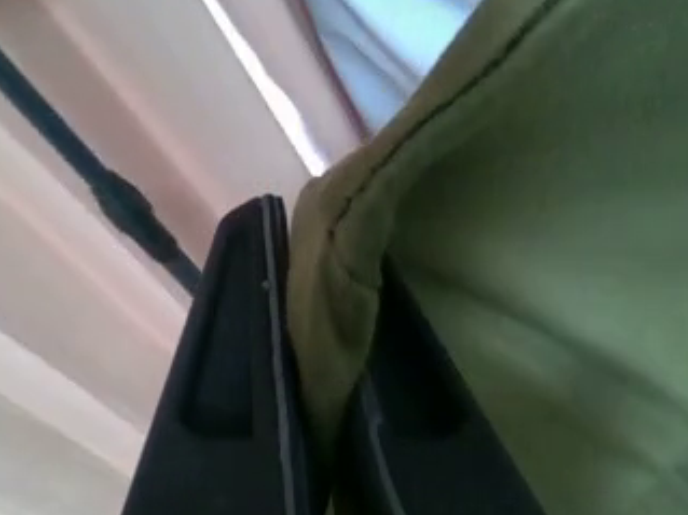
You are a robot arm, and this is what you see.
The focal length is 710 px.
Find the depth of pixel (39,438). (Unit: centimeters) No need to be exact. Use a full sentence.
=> The depth at pixel (39,438) is 89cm.
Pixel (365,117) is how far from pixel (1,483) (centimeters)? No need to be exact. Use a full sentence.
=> Going straight from pixel (1,483) to pixel (365,117) covers 69cm.
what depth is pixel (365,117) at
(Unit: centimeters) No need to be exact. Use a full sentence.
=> The estimated depth of pixel (365,117) from the camera is 74cm.
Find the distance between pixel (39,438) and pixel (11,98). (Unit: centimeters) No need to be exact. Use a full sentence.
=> The distance separating pixel (39,438) and pixel (11,98) is roughly 65cm.
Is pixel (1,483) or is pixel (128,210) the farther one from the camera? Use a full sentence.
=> When pixel (1,483) and pixel (128,210) are compared by camera distance, the farther is pixel (1,483).
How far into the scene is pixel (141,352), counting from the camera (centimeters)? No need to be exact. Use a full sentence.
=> By my estimate, pixel (141,352) is 85cm from the camera.
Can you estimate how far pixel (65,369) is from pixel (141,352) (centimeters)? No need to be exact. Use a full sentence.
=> Pixel (141,352) and pixel (65,369) sit about 11cm from each other.
